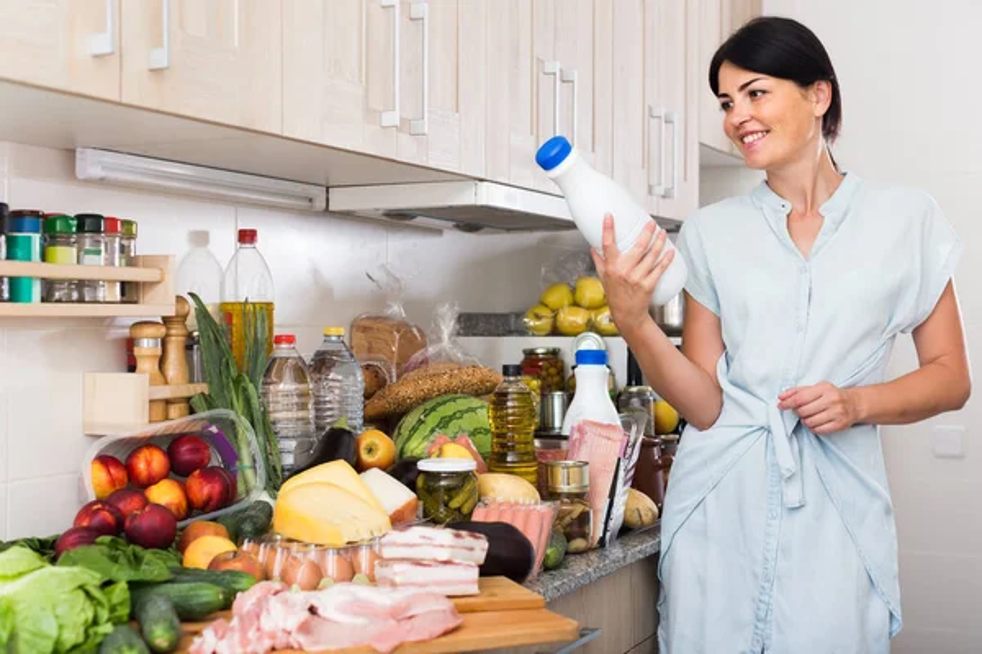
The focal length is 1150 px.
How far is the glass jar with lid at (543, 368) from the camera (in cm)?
269.9
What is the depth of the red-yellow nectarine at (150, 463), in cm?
167.2
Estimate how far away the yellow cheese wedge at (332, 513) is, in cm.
152.8
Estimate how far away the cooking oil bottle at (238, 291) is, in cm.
204.3
